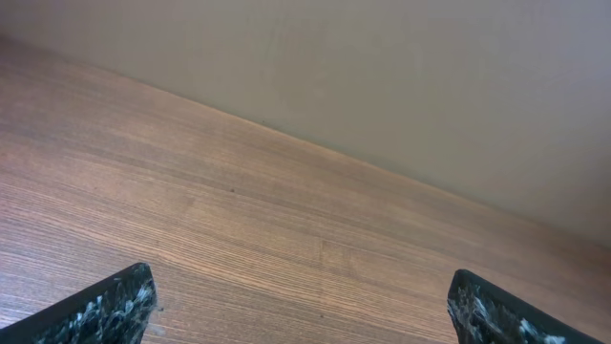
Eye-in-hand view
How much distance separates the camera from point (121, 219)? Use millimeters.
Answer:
It's 305mm away.
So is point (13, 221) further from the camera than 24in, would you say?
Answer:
No
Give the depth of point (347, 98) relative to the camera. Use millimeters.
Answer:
Estimated at 597mm.
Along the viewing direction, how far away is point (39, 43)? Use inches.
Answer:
About 22.0in.
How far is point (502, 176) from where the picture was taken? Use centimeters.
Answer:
Roughly 66.8cm.
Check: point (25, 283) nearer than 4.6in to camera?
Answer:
No
